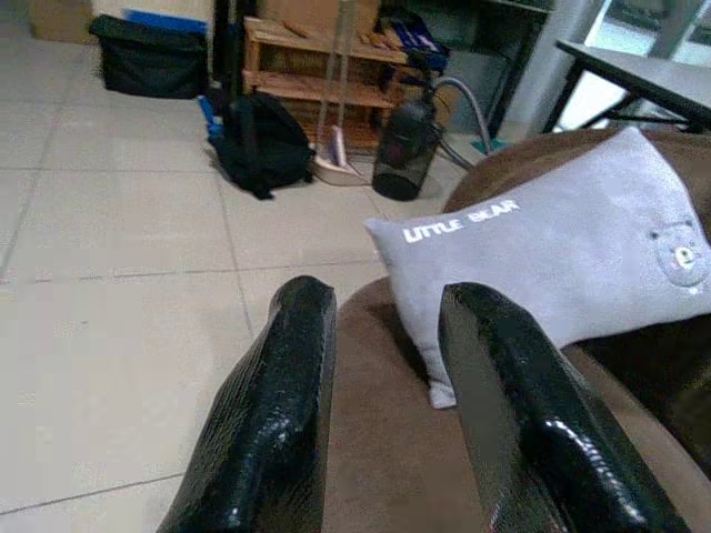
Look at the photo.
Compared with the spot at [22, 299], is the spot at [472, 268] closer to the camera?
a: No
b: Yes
b
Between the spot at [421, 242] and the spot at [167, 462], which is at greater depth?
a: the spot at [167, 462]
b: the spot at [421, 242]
a
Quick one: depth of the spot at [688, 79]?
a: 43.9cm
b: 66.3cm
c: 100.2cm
c
